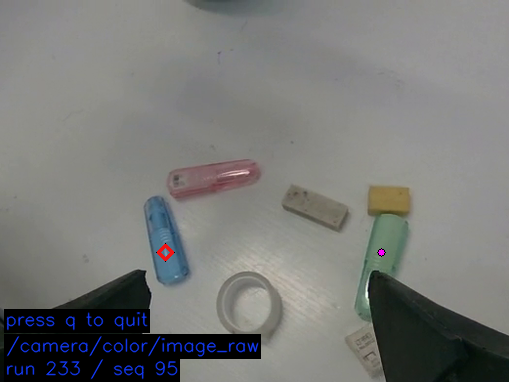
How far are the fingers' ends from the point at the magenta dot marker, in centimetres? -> roughly 17.7 centimeters
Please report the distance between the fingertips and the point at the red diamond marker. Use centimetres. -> Something like 20.2 centimeters.
